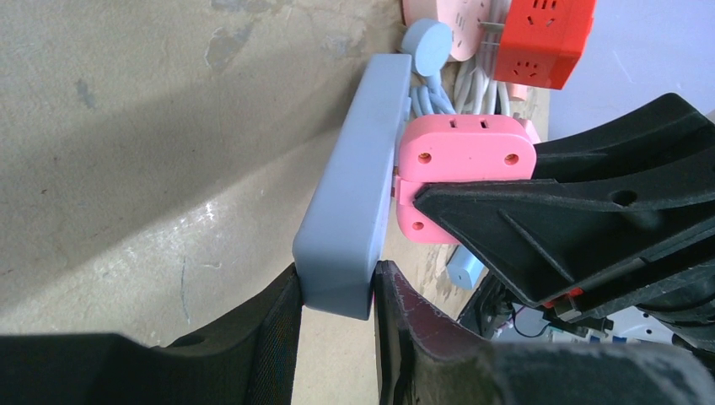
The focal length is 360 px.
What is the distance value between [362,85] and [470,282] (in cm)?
28.5

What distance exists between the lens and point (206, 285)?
0.188 m

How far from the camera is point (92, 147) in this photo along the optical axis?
0.140 metres

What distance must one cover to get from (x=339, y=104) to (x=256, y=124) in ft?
0.213

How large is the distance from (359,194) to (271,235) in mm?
98

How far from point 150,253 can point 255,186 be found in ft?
0.203

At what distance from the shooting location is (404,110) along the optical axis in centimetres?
19.7

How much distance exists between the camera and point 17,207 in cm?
12.7

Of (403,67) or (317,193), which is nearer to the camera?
(317,193)

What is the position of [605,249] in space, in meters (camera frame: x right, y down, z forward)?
(0.106, 0.019, 0.157)

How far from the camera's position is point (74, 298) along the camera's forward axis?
0.144m

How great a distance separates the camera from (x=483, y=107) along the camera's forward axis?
0.340m

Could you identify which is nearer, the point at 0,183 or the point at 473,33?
the point at 0,183

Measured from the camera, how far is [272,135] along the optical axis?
203 millimetres

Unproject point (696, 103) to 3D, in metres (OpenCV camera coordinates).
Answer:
(0.505, -0.155, 0.544)

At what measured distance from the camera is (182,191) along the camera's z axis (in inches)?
6.69

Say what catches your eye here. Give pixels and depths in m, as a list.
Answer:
- pale blue power strip [358,169]: 0.147 m
- red socket cube [540,38]: 0.270 m

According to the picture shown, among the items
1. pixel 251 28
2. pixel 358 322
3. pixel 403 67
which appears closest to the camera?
pixel 251 28
